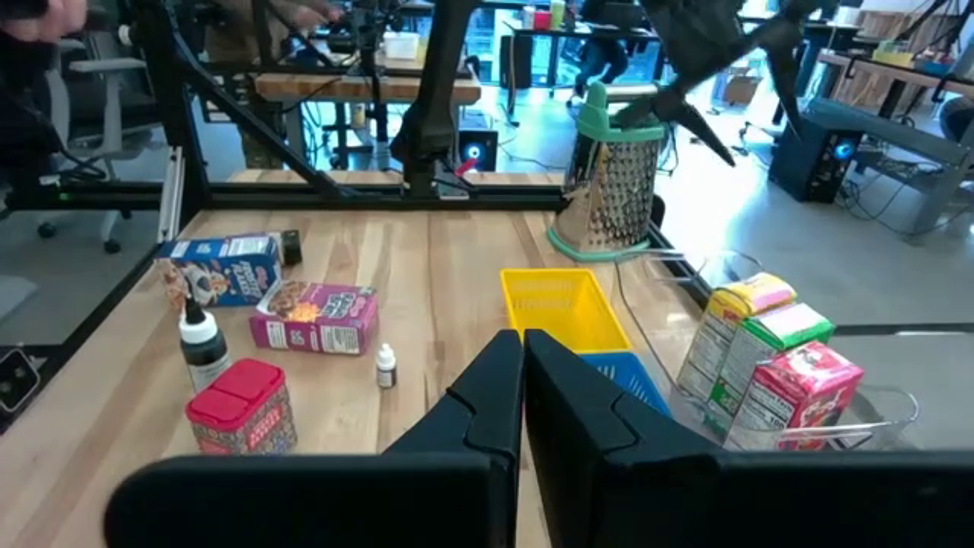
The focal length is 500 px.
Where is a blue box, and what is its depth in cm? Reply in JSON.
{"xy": [229, 267], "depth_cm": 55.9}
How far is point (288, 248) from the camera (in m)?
0.665
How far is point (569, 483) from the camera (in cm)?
7.0
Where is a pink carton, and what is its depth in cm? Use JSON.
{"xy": [315, 317], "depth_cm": 51.6}
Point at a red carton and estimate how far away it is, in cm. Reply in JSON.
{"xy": [799, 395], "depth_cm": 34.7}
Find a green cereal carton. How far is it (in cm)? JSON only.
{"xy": [779, 329], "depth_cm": 39.0}
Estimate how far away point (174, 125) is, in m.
0.734
